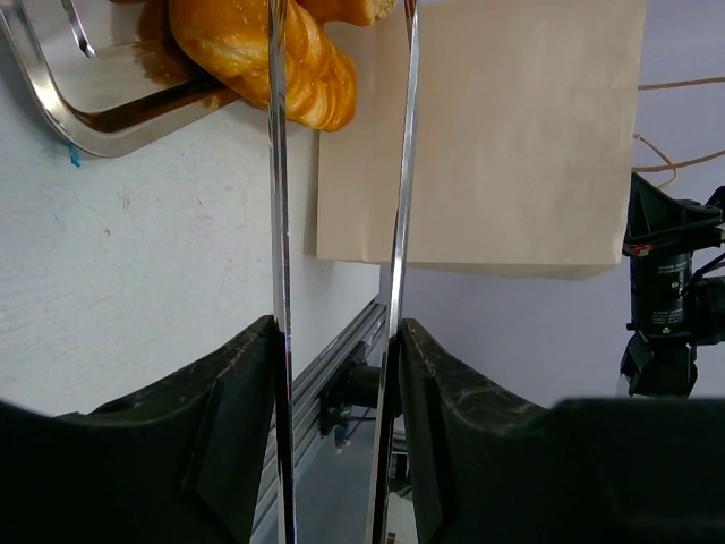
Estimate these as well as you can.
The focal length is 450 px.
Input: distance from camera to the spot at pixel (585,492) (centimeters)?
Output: ~3.6 centimeters
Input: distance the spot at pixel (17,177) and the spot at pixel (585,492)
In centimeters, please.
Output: ~22.1 centimeters
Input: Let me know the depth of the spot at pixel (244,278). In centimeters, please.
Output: ~36.6 centimeters
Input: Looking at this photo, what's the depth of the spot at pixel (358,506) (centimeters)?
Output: ~88.4 centimeters
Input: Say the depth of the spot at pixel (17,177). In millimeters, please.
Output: ~180 millimeters
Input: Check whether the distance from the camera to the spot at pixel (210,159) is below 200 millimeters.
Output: nope
